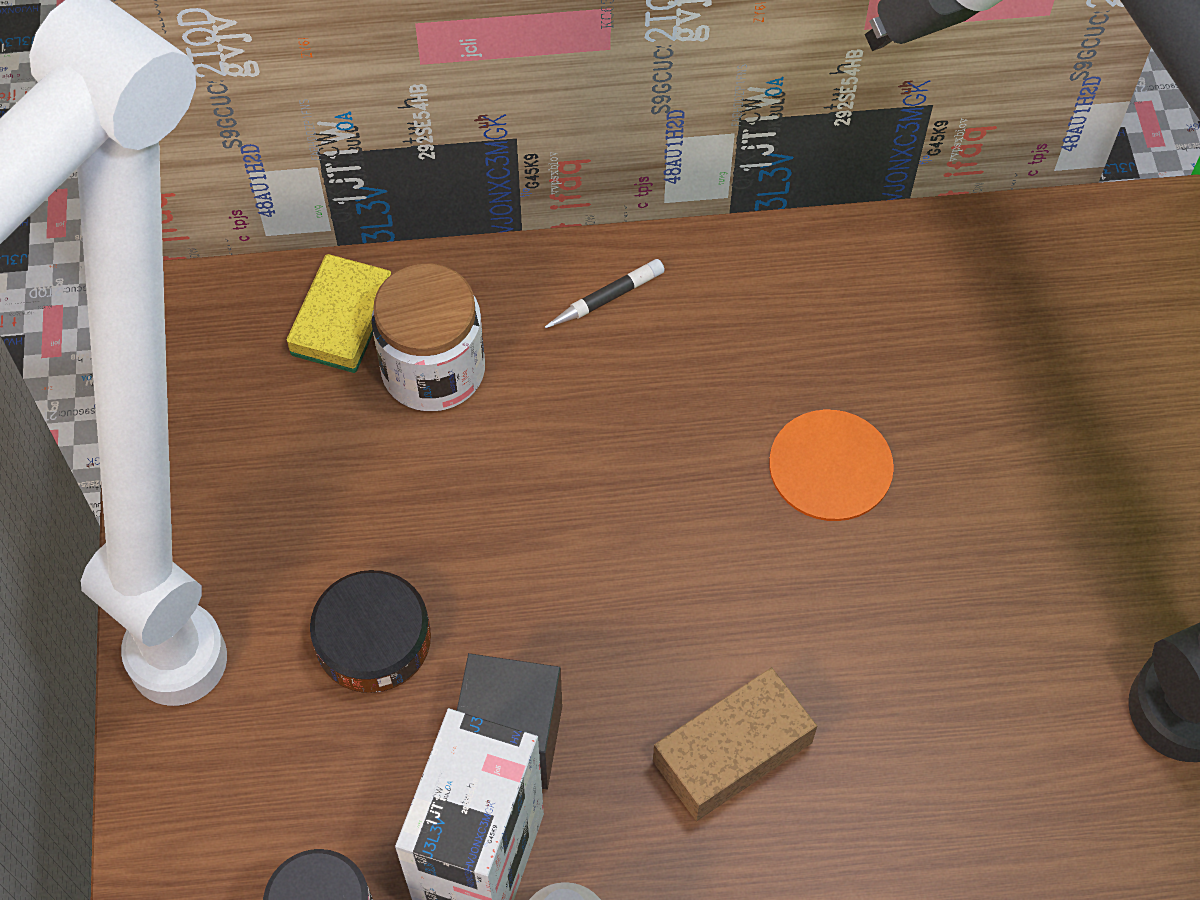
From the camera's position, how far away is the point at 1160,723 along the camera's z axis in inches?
52.22

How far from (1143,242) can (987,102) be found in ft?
0.930

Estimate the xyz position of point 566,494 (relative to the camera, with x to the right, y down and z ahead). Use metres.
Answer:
(-0.026, 0.034, 1.450)

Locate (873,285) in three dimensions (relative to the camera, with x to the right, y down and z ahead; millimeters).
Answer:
(222, -134, 1541)

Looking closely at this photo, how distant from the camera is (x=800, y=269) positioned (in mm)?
1548

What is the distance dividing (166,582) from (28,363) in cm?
118.3

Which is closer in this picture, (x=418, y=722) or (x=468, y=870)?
(x=468, y=870)

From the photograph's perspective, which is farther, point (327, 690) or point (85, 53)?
point (327, 690)

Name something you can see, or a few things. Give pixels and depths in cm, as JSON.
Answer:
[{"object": "box", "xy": [734, 743], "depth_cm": 131.6}, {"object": "sponge", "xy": [337, 314], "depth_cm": 149.8}]

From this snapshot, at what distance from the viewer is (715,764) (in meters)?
1.309

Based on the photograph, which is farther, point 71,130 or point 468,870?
point 468,870

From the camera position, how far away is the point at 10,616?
1.594 m

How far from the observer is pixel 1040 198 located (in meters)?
1.582

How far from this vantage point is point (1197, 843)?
1.321m

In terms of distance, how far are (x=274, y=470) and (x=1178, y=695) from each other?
2.240ft

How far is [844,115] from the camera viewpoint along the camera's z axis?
177.8 cm

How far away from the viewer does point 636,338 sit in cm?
151.6

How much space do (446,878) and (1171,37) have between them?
670 millimetres
